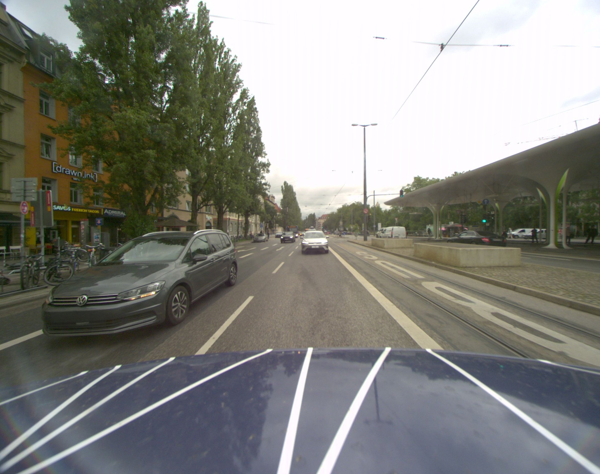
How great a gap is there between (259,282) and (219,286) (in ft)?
6.88

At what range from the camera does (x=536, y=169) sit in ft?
52.8

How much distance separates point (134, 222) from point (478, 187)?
37.2m

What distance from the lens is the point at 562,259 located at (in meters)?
11.1

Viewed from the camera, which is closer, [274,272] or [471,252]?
[471,252]

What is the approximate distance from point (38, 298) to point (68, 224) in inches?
732

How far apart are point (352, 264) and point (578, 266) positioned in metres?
9.03

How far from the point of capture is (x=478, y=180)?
2659 centimetres

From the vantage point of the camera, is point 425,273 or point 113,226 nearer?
point 425,273

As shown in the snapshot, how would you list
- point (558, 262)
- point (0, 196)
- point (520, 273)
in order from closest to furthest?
1. point (520, 273)
2. point (558, 262)
3. point (0, 196)

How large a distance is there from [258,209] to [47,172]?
28.0 metres

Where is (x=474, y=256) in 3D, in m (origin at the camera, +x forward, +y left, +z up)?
(7.56, -5.93, -0.65)

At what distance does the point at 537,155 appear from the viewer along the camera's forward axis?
1363 centimetres

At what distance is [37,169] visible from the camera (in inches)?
710

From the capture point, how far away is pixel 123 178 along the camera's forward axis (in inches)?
684

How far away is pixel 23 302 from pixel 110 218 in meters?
21.8

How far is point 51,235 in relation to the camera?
21.5m

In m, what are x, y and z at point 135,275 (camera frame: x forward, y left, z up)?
(4.12, 2.83, -0.65)

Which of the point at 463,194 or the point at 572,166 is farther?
the point at 463,194

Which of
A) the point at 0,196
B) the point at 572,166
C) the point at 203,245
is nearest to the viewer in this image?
the point at 203,245

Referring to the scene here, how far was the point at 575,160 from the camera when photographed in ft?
47.1

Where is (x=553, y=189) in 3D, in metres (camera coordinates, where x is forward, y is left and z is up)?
(16.33, -19.08, 3.53)

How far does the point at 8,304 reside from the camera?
626 centimetres
